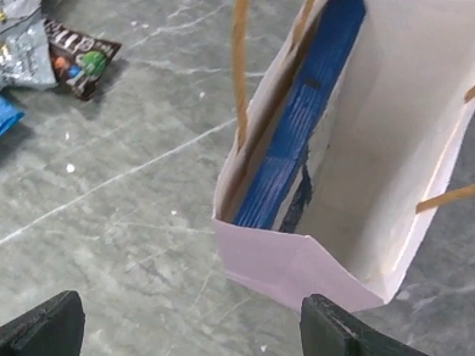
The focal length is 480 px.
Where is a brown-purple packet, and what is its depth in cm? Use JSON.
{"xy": [80, 56], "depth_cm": 40.1}
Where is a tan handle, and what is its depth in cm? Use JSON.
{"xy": [302, 26], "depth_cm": 22.0}
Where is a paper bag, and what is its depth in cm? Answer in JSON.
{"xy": [424, 44], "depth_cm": 24.4}
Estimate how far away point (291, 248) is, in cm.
20.5
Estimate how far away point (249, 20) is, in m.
0.431
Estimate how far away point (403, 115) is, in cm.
31.4
